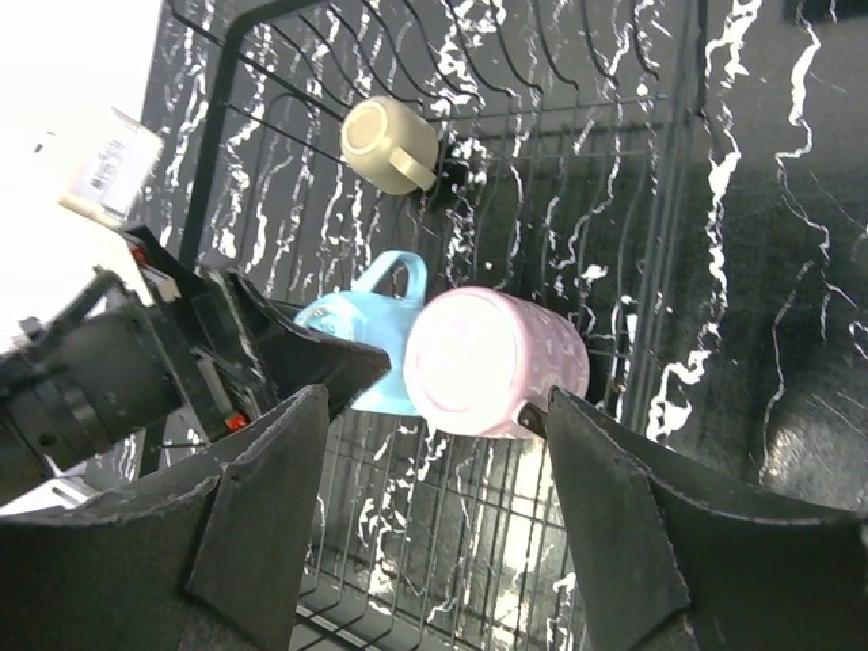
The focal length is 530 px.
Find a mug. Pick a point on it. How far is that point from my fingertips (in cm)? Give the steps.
Where the fingertips would meet: at (433, 400), depth ≈ 14.9 cm
Mug: at (389, 145), depth ≈ 38.4 cm
Forward = object depth - fingertip depth = 38.4 - 14.9 = 23.5 cm
Right of the fingertips ≈ -3.4 cm
Down from the fingertips ≈ -15.4 cm
Distance = √(forward² + right² + down²) = √(23.5² + (-3.4)² + (-15.4)²) = 28.3 cm
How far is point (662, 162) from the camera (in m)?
0.355
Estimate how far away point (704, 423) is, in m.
0.324
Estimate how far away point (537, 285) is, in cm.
39.1
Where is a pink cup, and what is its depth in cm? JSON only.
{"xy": [490, 351], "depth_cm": 28.5}
